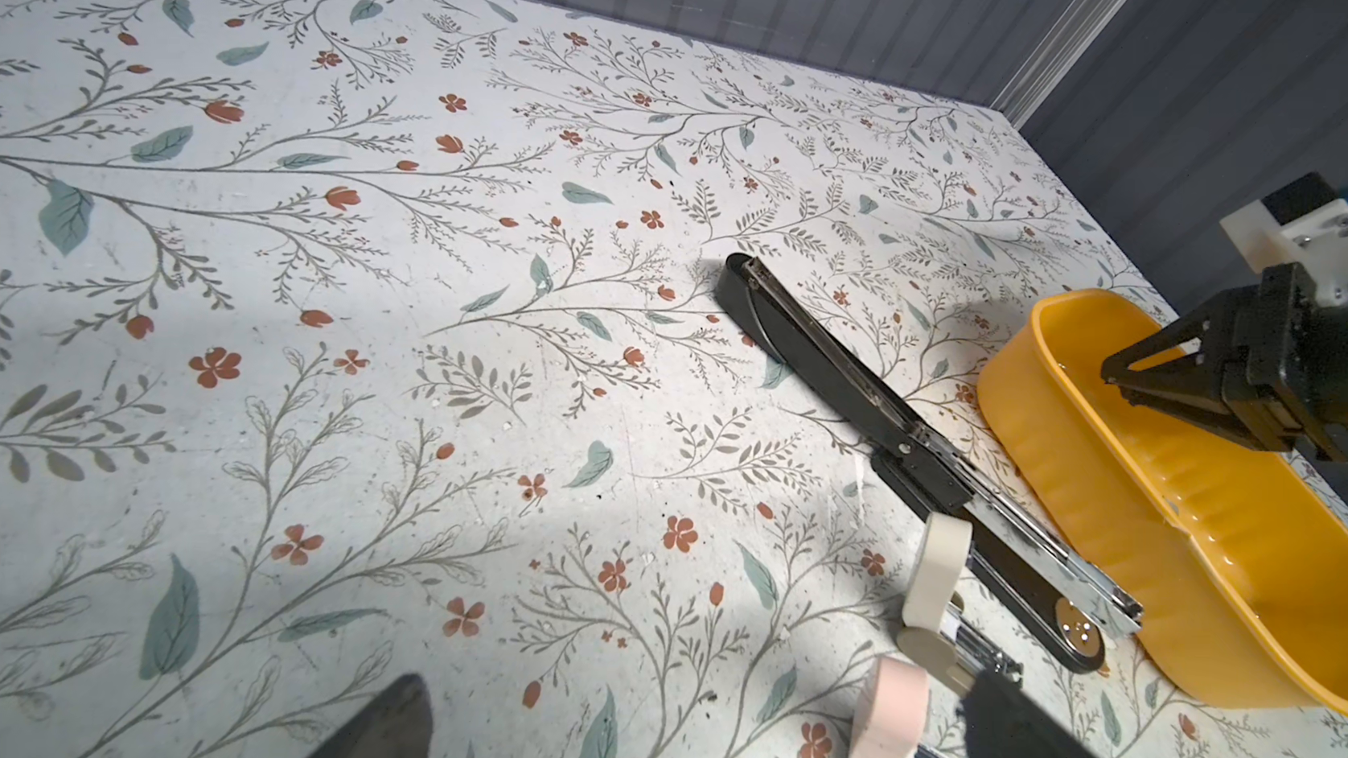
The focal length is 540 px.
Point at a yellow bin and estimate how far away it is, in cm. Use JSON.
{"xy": [1095, 447], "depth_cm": 30.7}
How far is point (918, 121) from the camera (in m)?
0.616
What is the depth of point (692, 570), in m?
0.241
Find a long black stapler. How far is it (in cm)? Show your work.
Pixel: (1046, 585)
Endpoints: (717, 286), (1097, 630)
Span in the image = sqrt((1097 - 717)^2 + (630 - 286)^2) = 513 px
Actual span: about 27.7 cm
Distance = focal length * actual span / span in the image = 540 * 27.7 / 513 = 29.2 cm
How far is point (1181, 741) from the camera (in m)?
0.290
